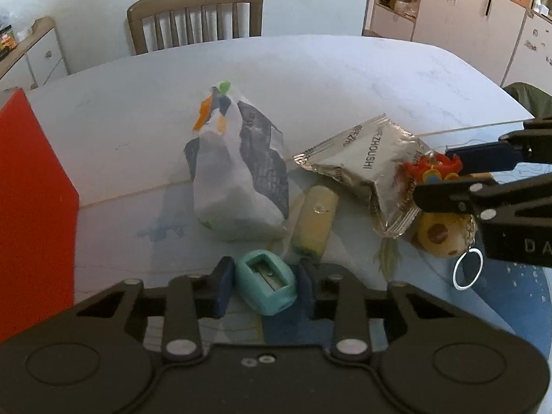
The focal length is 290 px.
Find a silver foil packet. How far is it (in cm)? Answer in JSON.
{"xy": [365, 156], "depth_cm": 19.5}
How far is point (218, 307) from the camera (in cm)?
9.6
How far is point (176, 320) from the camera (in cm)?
7.1
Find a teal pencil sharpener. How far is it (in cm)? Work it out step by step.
Pixel: (264, 279)
Opposite edges: (241, 258), (289, 306)
Size in pixels = √((289 − 241)² + (306 − 258)²) = 68 px
True size ≈ 3.2 cm
Distance = focal length × true size / size in pixels = 290 × 3.2 / 68 = 13.6 cm
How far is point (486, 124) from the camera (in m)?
0.30
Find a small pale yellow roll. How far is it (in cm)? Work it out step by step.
Pixel: (316, 218)
Opposite edges: (298, 215), (331, 226)
Size in pixels = √((331 − 298)² + (226 − 215)²) = 35 px
True size ≈ 2.2 cm
Distance = focal length × true size / size in pixels = 290 × 2.2 / 35 = 18.2 cm
